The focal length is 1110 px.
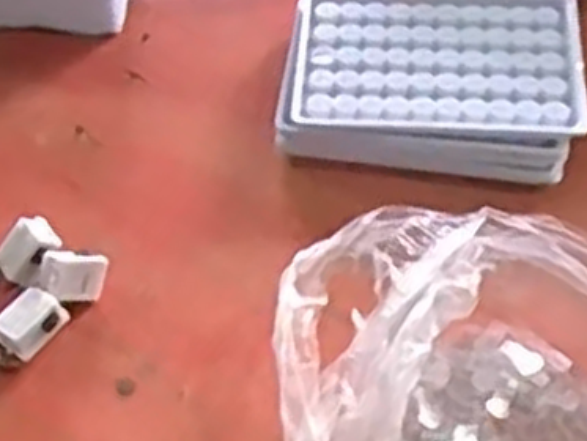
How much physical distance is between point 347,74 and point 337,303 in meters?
0.13

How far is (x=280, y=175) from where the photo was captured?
52.2 cm

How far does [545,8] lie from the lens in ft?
1.81

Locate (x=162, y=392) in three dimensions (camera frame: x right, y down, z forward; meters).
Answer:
(-0.053, 0.070, 0.453)

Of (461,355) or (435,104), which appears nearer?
(461,355)

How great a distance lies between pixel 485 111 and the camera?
1.681 feet

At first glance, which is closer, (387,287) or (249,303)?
(387,287)

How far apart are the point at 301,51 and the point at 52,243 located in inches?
6.21

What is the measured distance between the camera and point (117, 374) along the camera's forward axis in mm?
456

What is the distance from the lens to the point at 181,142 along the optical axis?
53.9cm

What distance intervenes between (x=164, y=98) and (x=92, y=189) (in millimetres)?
69

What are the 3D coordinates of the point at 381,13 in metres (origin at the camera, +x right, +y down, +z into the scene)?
(0.043, -0.102, 0.551)

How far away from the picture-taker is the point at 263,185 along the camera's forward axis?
521mm

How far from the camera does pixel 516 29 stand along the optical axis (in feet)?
1.78

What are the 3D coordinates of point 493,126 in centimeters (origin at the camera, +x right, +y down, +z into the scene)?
(8.9, -4.2, 50.9)

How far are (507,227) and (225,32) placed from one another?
213 millimetres

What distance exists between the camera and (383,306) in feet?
1.37

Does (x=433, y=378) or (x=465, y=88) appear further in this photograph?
(x=465, y=88)

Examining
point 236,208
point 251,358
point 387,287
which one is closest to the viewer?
point 387,287

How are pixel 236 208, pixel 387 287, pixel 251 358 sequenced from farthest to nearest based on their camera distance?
1. pixel 236 208
2. pixel 251 358
3. pixel 387 287

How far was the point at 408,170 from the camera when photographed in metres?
0.52

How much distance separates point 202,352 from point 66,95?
168 mm

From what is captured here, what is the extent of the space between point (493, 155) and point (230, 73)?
141mm
